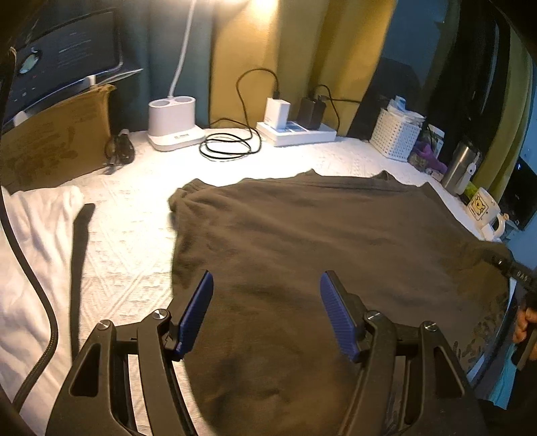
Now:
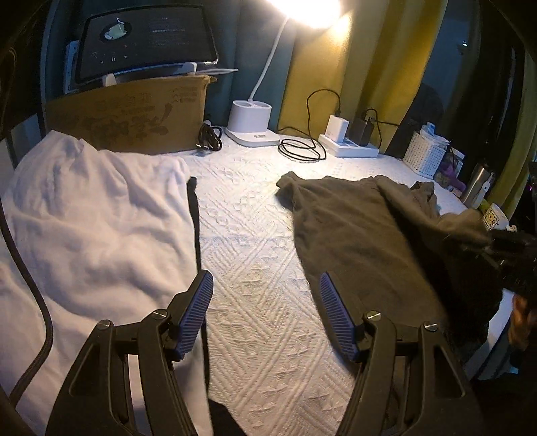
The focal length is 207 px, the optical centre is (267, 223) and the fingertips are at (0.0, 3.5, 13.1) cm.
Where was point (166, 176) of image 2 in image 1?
[57, 213]
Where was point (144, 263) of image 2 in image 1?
[32, 311]
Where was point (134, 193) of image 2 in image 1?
[35, 235]
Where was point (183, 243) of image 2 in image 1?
[58, 290]
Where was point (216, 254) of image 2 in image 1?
[94, 295]
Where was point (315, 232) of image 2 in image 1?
[201, 263]
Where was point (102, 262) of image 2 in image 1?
[9, 310]
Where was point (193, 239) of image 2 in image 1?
[69, 284]
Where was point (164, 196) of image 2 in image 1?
[53, 237]
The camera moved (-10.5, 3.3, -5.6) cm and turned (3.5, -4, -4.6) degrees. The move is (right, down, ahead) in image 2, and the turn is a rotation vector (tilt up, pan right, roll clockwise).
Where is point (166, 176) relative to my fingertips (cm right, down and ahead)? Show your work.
Match in image 1: (57, 213)
Lens distortion: too large to triangulate
Depth ≈ 20.7 cm
Right of the camera ≈ -11.2 cm
Down from the camera ≈ -5.2 cm
Offset = (right, down, depth) - fingertips = (-11.2, -5.2, 20.7) - (0.0, 3.5, 13.1) = (-11.2, -8.7, 7.6) cm
Between the fingers? no
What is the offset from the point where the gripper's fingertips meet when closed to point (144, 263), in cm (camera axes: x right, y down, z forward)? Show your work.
Match in image 1: (32, 311)
Lens distortion: too large to triangulate
Depth ≈ 13.4 cm
Right of the camera ≈ -9.3 cm
Down from the camera ≈ 3.0 cm
Offset = (right, down, depth) - fingertips = (-9.3, 3.0, 13.4) - (0.0, 3.5, 13.1) = (-9.3, -0.5, 0.3) cm
Between the fingers? no
